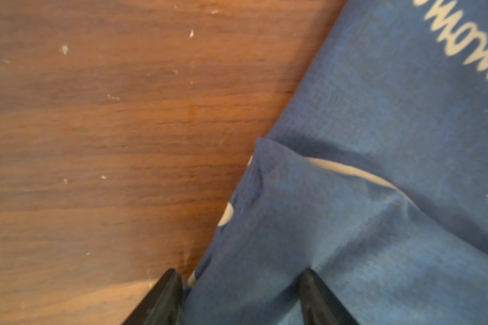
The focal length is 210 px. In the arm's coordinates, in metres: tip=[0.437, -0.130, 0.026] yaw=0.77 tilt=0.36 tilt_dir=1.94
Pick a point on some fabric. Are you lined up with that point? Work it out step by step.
Fabric: pixel (411, 105)
Going straight down, the gripper lands at: (236, 264)
Offset right in the image ≈ 0.074 m
Offset up in the image ≈ 0.066 m
Image right, in the arm's axes = (cos(yaw), sin(yaw)) = (cos(0.77), sin(0.77)) = (0.718, 0.696)
Image up, in the arm's axes = (-sin(yaw), cos(yaw)) = (-0.696, 0.718)
Move = offset right × image right + offset up × image up = 0.074 × (0.718, 0.696) + 0.066 × (-0.696, 0.718) = (0.007, 0.099) m
Goal = tip + move = (0.437, -0.130) + (0.007, 0.099) = (0.444, -0.031) m
Distance to move = √(0.007² + 0.099²) = 0.099 m
Lined up (within 0.02 m)? 0.099 ≥ 0.02, so no
